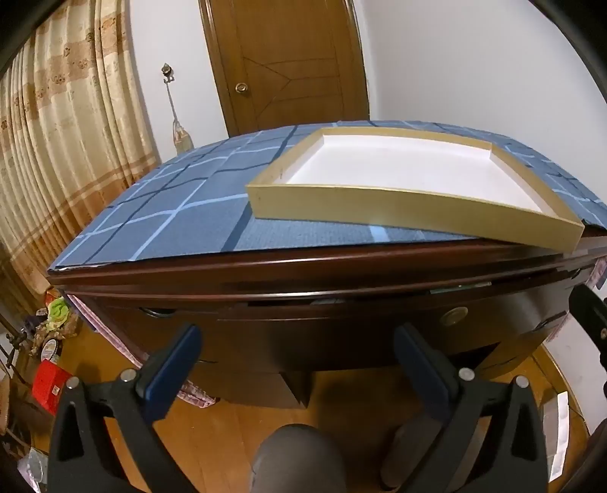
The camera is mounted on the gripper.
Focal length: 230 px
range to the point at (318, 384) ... 0.737m
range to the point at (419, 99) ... 0.863m
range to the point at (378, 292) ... 0.179m
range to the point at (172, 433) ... 0.602m
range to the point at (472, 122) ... 0.621m
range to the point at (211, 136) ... 1.125m
